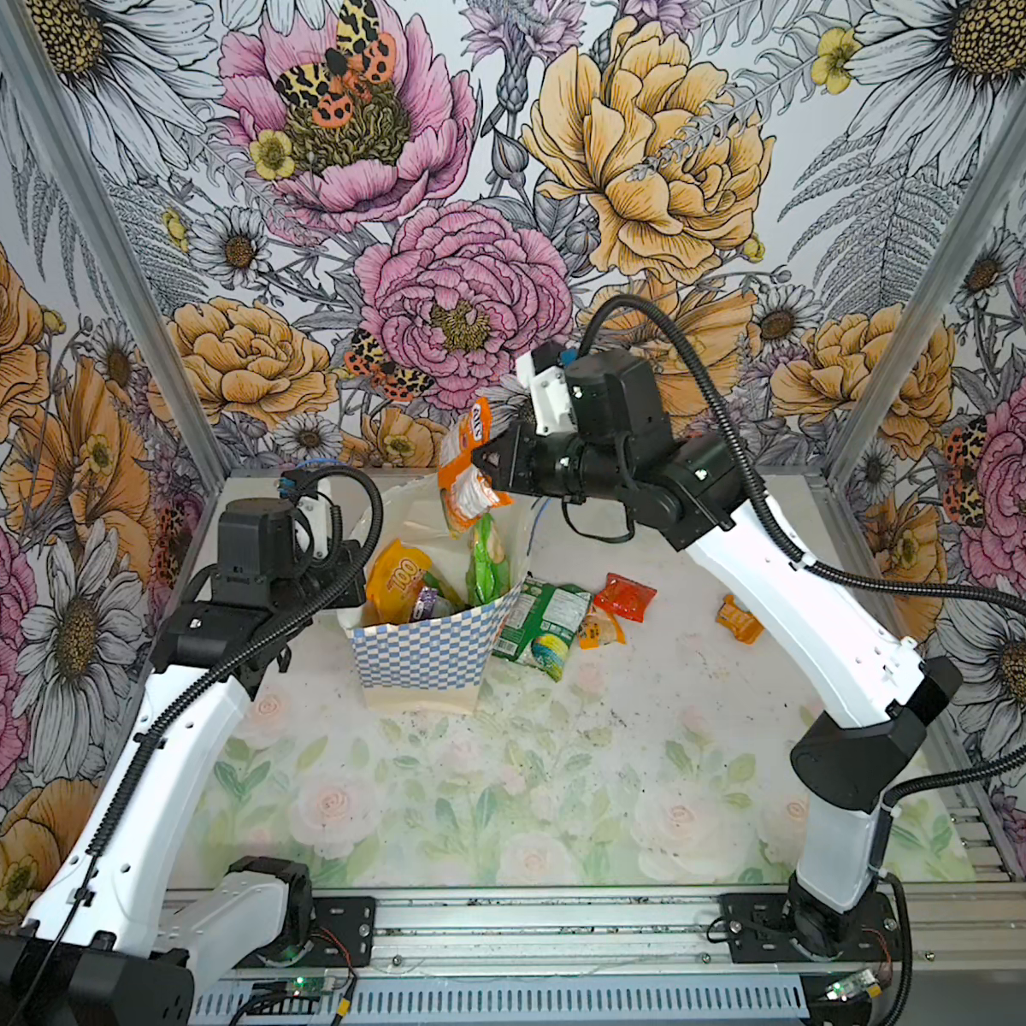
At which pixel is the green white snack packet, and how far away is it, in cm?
(539, 623), 98.5 cm
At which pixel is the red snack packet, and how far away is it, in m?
(627, 598), 1.012 m
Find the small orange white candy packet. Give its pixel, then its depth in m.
(600, 627), 0.991 m
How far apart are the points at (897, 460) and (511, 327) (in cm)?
69.4
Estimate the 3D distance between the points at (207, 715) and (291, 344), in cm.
74.2
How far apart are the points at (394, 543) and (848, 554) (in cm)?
79.6
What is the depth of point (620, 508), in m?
1.190
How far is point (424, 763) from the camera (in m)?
0.879
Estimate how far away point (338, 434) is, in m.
1.197
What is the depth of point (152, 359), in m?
1.028
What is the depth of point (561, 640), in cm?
96.7
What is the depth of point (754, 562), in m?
0.479
